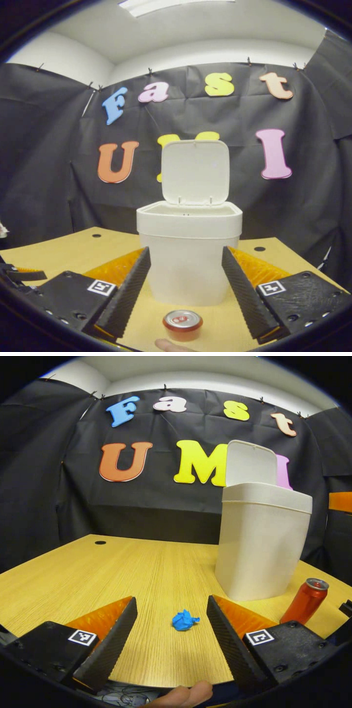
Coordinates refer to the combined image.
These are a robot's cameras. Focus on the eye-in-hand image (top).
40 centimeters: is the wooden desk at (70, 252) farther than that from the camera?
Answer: Yes.
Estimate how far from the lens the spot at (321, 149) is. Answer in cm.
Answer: The camera is 57.7 centimeters from the spot at (321, 149).
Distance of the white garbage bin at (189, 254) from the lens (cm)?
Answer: The camera is 25.1 centimeters from the white garbage bin at (189, 254).
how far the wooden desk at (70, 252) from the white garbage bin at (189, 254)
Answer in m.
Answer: They're about 0.623 meters apart.
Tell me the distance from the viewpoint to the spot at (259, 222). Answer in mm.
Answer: It's about 704 millimeters away.
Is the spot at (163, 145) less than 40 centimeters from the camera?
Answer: No.
